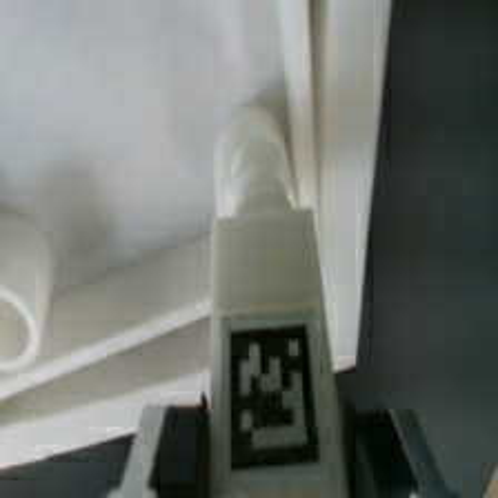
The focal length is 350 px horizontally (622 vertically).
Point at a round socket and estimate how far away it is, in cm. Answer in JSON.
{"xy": [256, 161], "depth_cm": 11.5}
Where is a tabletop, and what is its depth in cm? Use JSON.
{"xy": [134, 134], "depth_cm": 15.5}
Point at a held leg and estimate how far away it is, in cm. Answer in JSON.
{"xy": [272, 312], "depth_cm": 8.9}
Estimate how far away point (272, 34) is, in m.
0.14
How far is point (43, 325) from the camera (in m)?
0.16
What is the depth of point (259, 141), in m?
0.12
